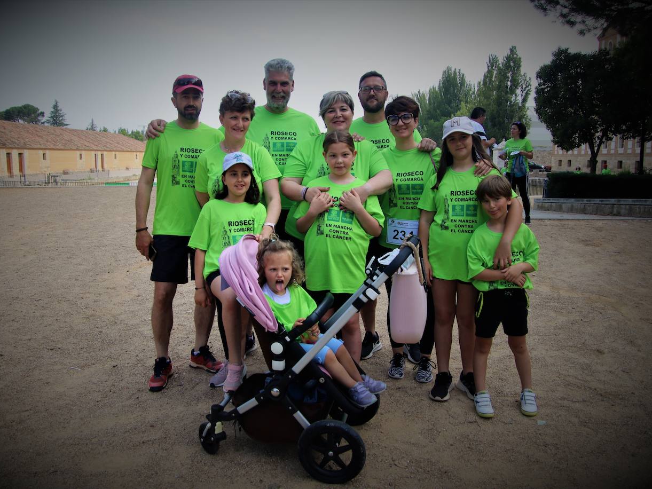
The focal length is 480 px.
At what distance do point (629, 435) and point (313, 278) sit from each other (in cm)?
235

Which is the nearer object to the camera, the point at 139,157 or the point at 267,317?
the point at 267,317

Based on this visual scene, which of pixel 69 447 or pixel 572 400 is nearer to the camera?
pixel 69 447

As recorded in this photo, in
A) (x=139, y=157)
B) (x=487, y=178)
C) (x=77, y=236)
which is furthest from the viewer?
(x=139, y=157)

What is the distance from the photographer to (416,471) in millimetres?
2880

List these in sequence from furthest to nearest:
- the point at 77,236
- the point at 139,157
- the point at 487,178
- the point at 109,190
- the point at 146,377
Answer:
the point at 139,157
the point at 109,190
the point at 77,236
the point at 146,377
the point at 487,178

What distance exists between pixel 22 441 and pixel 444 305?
3139 millimetres

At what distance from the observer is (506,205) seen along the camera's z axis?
11.4 feet

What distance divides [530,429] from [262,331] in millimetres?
1972

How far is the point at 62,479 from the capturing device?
2756 millimetres

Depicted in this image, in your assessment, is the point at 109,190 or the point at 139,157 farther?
the point at 139,157

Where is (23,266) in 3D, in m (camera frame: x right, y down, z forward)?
(-5.35, 0.39, 8.30)

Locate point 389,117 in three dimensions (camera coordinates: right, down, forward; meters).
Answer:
(0.51, -1.02, 3.86)

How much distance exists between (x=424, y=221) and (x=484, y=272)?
63 cm

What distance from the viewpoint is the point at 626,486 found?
2.75 m

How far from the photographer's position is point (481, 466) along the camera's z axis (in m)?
2.92

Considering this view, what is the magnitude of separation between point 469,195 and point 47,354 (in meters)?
4.21

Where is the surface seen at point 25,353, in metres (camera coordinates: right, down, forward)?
(-2.97, 1.08, 4.64)

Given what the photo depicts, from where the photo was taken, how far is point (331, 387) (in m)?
2.81

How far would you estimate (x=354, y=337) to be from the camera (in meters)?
3.46

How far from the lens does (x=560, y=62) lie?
19.2 meters

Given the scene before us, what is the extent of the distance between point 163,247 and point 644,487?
364 centimetres

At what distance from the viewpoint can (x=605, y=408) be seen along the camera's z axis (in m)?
3.60
